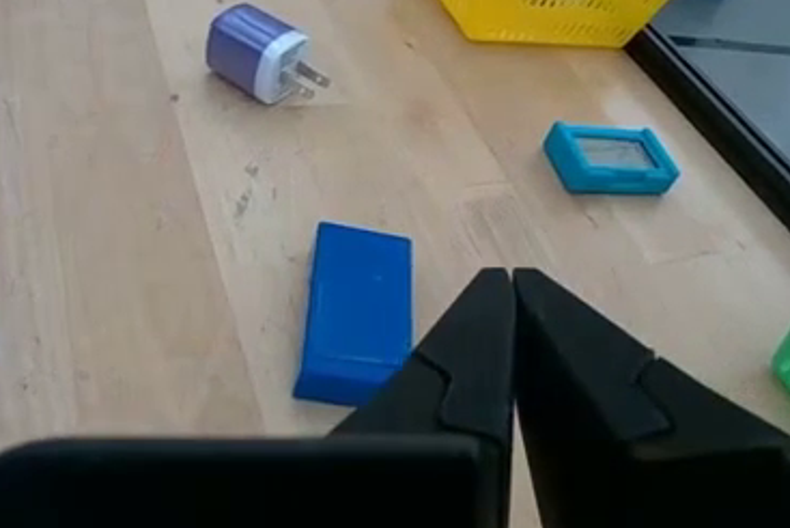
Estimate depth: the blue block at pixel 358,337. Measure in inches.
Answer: Estimated at 8.6 in.
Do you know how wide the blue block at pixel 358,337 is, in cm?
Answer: Roughly 3.4 cm.
